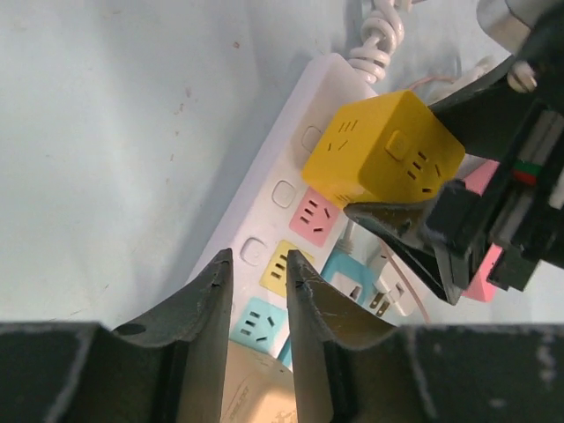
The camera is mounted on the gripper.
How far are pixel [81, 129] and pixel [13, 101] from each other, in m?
About 0.033 m, straight-line.

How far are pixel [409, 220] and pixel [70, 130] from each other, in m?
About 0.181 m, straight-line.

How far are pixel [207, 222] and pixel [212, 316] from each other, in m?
About 0.171 m, straight-line.

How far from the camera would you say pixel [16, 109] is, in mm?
It's roughly 186 mm from the lens.

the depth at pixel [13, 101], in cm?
I'd estimate 18.5 cm.

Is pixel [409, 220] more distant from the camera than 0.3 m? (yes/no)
No

